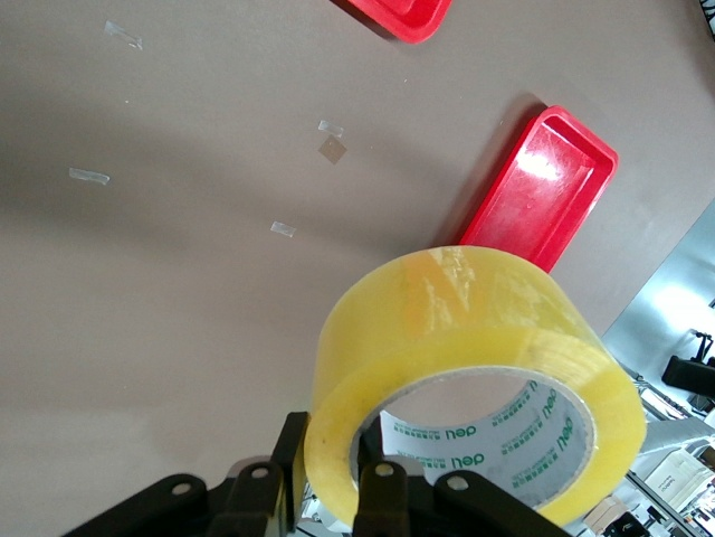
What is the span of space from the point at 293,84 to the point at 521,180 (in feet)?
1.34

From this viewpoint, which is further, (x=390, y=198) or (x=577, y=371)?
(x=390, y=198)

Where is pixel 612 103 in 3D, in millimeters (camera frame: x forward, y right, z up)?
(716, 420, 283)

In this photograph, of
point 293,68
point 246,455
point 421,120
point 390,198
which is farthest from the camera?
point 246,455

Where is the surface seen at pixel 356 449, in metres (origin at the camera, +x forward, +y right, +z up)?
(0.137, -0.001, -0.056)

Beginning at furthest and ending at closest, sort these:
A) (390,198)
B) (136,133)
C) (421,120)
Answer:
1. (390,198)
2. (421,120)
3. (136,133)

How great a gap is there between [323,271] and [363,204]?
0.11m

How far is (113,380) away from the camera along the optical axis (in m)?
0.53

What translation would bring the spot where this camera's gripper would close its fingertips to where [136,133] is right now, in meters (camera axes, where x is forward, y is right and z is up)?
(0.238, -0.199, 0.193)

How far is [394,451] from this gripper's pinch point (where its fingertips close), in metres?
0.04

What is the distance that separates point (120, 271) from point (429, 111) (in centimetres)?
41.1

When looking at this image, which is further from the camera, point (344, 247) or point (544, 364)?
point (344, 247)

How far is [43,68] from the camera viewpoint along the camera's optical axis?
346mm

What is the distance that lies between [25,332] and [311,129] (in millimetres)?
370

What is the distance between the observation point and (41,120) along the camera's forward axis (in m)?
0.36

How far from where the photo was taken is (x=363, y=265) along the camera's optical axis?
2.082ft

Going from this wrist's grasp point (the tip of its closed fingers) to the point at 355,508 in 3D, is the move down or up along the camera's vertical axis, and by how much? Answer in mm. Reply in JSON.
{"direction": "down", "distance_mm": 20}

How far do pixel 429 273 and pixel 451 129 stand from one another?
0.49 meters

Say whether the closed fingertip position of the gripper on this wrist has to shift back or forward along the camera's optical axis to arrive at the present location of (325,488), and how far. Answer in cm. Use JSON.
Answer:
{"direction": "back", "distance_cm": 1.9}

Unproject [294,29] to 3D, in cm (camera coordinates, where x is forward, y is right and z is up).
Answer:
(42.2, -6.5, 23.9)

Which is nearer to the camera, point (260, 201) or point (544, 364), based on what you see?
point (544, 364)

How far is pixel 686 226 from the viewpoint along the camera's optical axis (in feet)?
3.73

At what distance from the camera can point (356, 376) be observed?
0.402 feet

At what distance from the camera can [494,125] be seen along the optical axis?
616mm

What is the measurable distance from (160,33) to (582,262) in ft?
2.95

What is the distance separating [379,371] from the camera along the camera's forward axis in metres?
0.12

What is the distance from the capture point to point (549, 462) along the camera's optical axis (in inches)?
6.26
